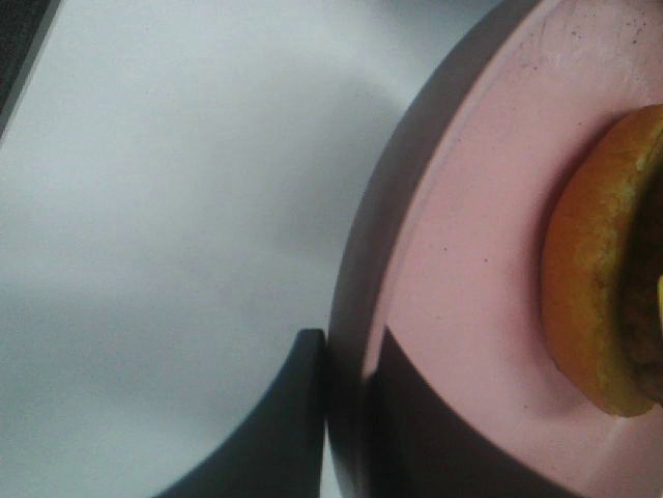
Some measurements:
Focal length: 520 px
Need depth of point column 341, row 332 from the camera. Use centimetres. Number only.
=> 9.7
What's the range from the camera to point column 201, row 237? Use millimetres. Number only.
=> 247
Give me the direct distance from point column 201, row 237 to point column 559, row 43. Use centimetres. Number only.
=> 17.5
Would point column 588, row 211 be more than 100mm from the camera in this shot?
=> yes
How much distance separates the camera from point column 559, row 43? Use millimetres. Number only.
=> 126
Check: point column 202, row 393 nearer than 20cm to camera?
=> no
